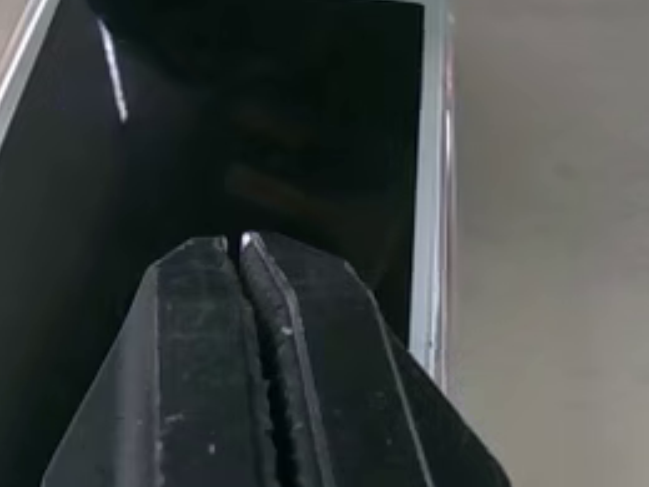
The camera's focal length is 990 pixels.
Q1. If you stretched a string from the surface at (26, 201) straight to the surface at (428, 18), how long would it be? Use inches. Reply in plain English.
A1. The distance is about 2.6 inches.

Q2. How far does the camera sit from the surface at (610, 166)? Use inches. Reply in plain English.
A2. Roughly 5.8 inches from the viewpoint.

Q3. Is the gap between the camera and the surface at (630, 380) smaller than 7 inches? Answer yes or no.
A3. yes

Q4. I want to know how far the surface at (403, 201) is from the camera. Use inches. Reply in plain English.
A4. The depth is 5.0 inches.

Q5. The surface at (26, 201) is how far from the camera? Use inches. Reply in plain English.
A5. About 4.5 inches from the camera.

Q6. how far away is the surface at (610, 166) from the surface at (438, 468)
Use inches. Reply in plain English.
A6. ~3.6 inches

Q7. Measure the straight-line distance from the surface at (532, 148) to the surface at (630, 380). Use inches. Reply in plain English.
A7. The distance is about 1.4 inches.

Q8. Check which of the surface at (428, 18) and the surface at (438, 468) is farther from the camera. Reply in plain English.
A8. That would be the surface at (428, 18).

